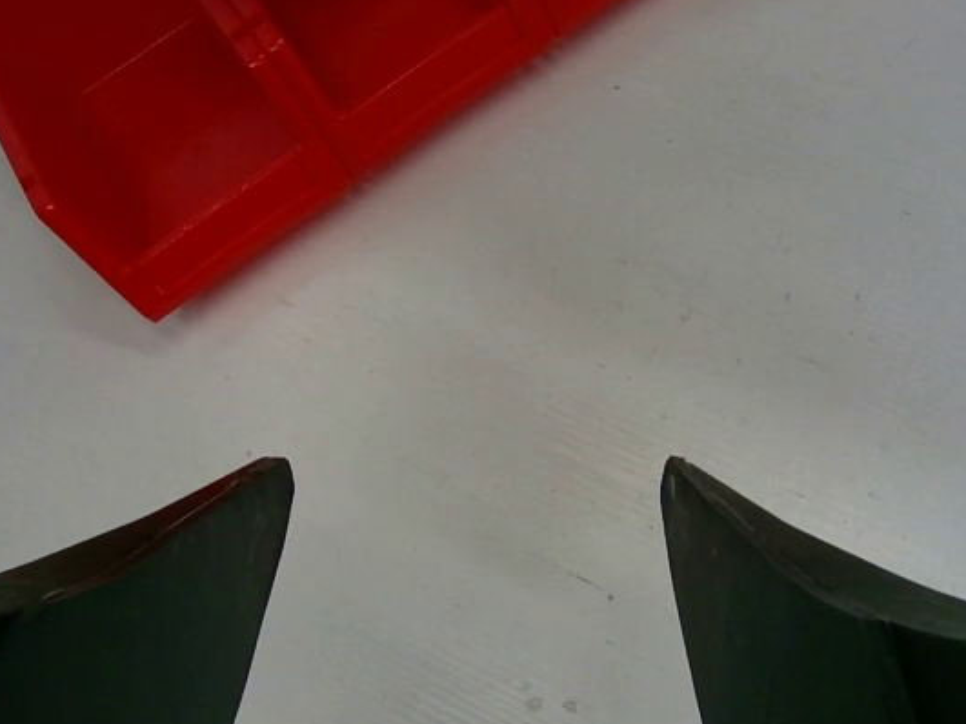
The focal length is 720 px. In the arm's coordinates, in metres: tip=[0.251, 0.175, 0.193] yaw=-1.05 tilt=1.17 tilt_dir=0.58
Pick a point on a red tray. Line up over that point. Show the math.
Red tray: pixel (182, 100)
Going straight down, the gripper lands at: (550, 543)
Offset right in the picture ≈ -0.203 m
Offset up in the picture ≈ 0.243 m
Picture right, in the arm's axes = (cos(yaw), sin(yaw)) = (cos(-1.05), sin(-1.05)) = (0.498, -0.867)
Picture up, in the arm's axes = (-sin(yaw), cos(yaw)) = (0.867, 0.498)
Move = offset right × picture right + offset up × picture up = -0.203 × (0.498, -0.867) + 0.243 × (0.867, 0.498) = (0.110, 0.297) m
Goal = tip + move = (0.251, 0.175) + (0.110, 0.297) = (0.361, 0.472) m
Distance to move = √(0.110² + 0.297²) = 0.317 m
Lined up already (within 0.02 m)? 0.317 ≥ 0.02, so no
